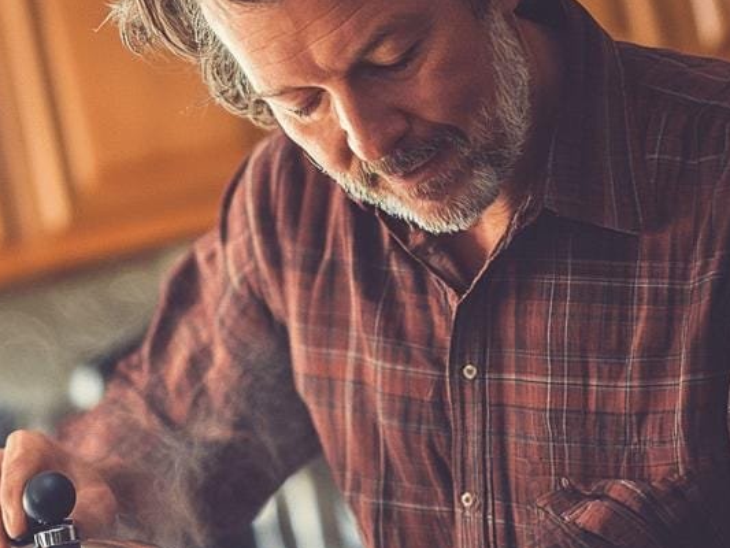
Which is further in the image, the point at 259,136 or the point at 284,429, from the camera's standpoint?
the point at 259,136

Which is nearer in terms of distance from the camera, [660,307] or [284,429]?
[660,307]

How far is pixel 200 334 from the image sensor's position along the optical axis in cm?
168

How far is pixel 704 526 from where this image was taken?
1323mm

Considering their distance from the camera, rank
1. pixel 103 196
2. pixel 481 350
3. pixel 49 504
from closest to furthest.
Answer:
1. pixel 49 504
2. pixel 481 350
3. pixel 103 196

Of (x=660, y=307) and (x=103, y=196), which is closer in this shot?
(x=660, y=307)

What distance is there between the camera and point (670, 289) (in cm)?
134

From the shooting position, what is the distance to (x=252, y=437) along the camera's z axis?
164 cm

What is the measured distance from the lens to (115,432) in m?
1.61

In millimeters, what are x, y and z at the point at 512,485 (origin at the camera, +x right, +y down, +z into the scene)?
(115, 165, 1422)

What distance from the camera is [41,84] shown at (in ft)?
10.0

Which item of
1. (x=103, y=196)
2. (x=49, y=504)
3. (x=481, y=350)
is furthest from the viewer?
(x=103, y=196)

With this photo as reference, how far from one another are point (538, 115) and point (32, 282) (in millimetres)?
1987

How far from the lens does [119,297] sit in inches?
132

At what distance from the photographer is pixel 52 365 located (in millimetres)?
3312

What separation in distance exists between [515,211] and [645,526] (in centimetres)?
28

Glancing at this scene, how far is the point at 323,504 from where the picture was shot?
314 centimetres

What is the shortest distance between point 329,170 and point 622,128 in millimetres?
225

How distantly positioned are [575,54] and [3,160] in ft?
5.88

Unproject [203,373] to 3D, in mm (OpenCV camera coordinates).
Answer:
(-148, 91, 1655)

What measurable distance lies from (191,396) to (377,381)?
210mm

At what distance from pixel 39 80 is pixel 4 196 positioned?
0.20 m

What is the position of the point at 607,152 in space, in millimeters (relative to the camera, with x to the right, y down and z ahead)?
(181, -91, 1376)
